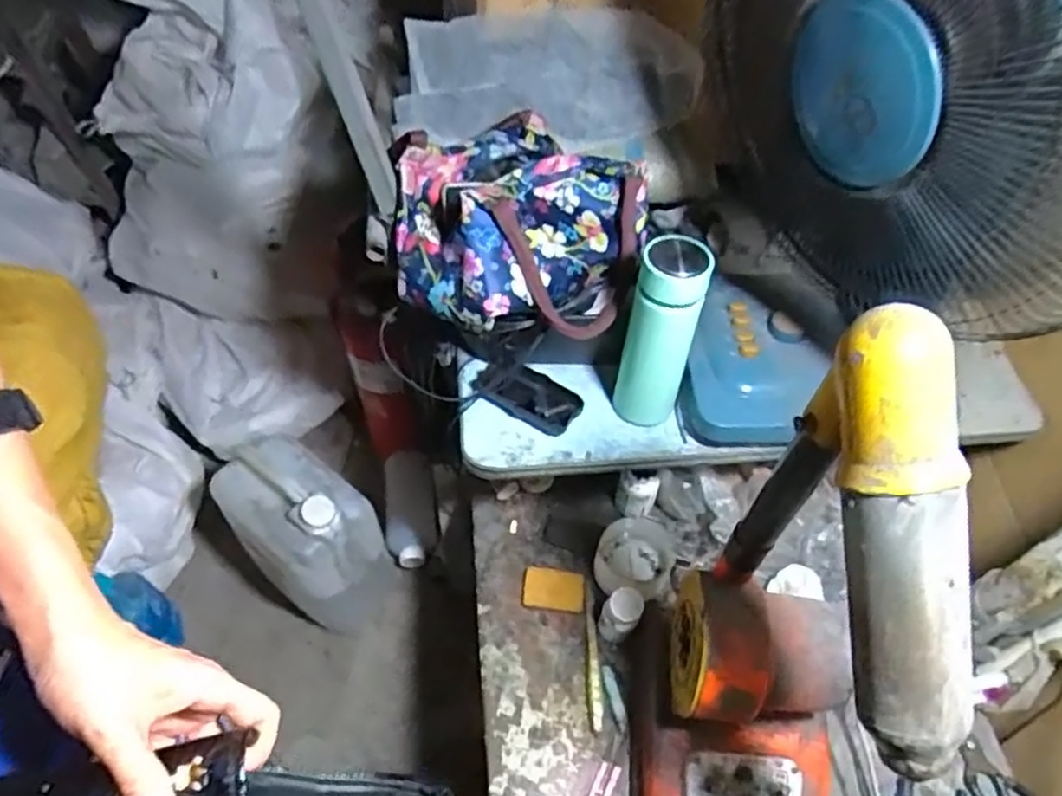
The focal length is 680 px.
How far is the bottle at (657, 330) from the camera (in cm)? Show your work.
Edge pixels: (681, 234), (643, 427)
True size ≈ 19.3 cm
Size in pixels = √((681 - 643)² + (427 - 234)²) = 197 px
Distance from the camera = focal length · true size / size in pixels = 680 · 19.3 / 197 = 66.6 cm
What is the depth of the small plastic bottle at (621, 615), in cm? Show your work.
Edge pixels: (636, 589), (604, 639)
True size ≈ 6.7 cm
Size in pixels = √((636 - 604)² + (639 - 589)²) = 59 px
Distance from the camera = focal length · true size / size in pixels = 680 · 6.7 / 59 = 77.2 cm
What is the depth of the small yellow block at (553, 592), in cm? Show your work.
Edge pixels: (522, 585), (585, 593)
True size ≈ 7.6 cm
Size in pixels = √((585 - 522)² + (593 - 585)²) = 64 px
Distance from the camera = focal length · true size / size in pixels = 680 · 7.6 / 64 = 80.8 cm
